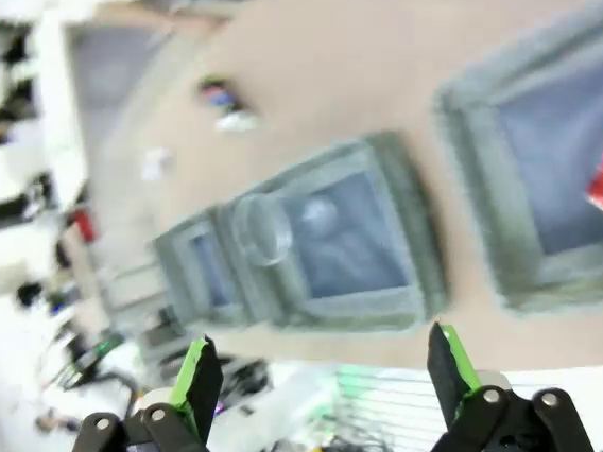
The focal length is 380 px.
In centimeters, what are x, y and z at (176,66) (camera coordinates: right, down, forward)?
(-82.3, -105.5, 234.2)

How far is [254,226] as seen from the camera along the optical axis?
0.605 metres

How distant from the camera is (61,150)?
5.487 ft

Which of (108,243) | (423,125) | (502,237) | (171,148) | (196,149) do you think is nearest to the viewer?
(502,237)

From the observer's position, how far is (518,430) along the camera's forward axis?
0.263ft

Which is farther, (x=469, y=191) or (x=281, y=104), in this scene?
(x=281, y=104)

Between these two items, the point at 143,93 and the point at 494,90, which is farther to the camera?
the point at 143,93

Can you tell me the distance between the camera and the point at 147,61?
2616 millimetres

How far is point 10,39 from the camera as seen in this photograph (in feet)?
8.191

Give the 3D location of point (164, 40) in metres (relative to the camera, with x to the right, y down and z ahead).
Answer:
(-0.954, -1.287, 2.386)

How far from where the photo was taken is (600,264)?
0.292 meters

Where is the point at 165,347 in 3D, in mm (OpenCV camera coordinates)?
(-759, 667, 2004)

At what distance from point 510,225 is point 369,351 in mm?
295

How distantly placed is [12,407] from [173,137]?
554.9 cm

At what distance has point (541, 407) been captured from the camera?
3.13 inches

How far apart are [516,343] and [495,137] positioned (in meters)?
0.232

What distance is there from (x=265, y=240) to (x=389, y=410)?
1.486ft

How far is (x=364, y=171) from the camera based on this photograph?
0.476 meters

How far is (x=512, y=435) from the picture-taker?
0.080 metres

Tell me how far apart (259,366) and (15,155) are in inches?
159.71

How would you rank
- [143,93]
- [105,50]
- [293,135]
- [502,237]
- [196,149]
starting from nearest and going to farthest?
[502,237] < [293,135] < [196,149] < [143,93] < [105,50]

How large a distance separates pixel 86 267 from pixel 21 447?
14.797ft

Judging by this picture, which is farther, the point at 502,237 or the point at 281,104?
the point at 281,104
